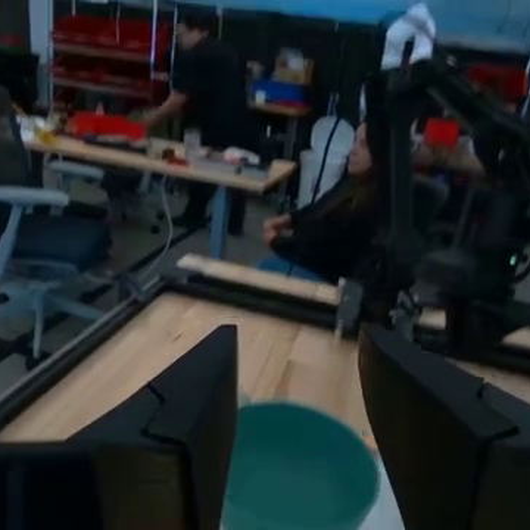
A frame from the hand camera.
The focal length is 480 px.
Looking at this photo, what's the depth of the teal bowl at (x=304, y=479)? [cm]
The teal bowl at (x=304, y=479) sits about 45.3 cm away.
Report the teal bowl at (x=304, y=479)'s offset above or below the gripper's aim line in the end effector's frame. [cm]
It's 28.7 cm down.
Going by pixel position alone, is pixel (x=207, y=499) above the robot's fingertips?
Nope.
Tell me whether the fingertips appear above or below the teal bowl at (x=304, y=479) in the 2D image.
In the 2D image, the fingertips are above the teal bowl at (x=304, y=479).
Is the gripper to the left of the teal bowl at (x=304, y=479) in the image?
Yep
